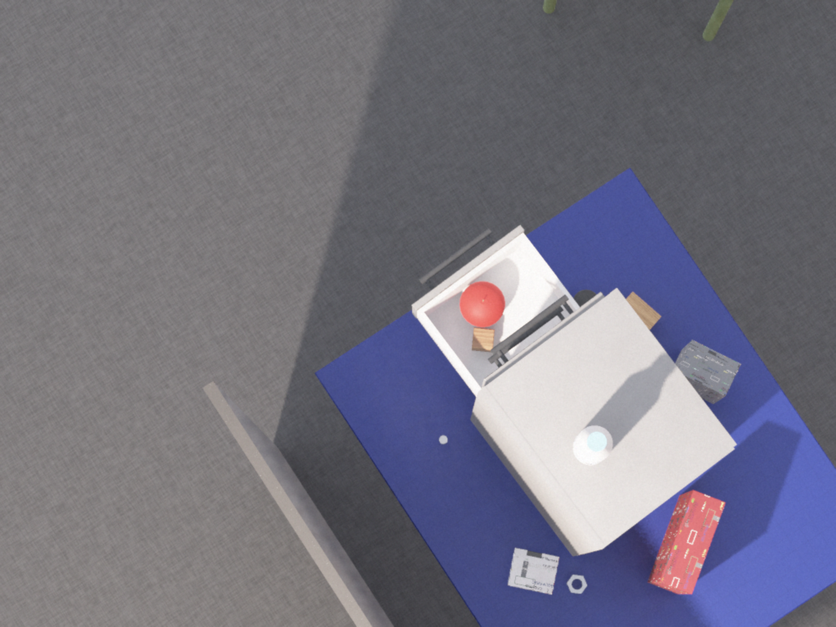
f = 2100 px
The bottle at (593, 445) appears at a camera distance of 3.22 meters.
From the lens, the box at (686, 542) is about 3.66 meters away.
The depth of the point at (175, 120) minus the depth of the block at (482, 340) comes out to 1.19 meters.
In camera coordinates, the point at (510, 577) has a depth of 3.82 meters.
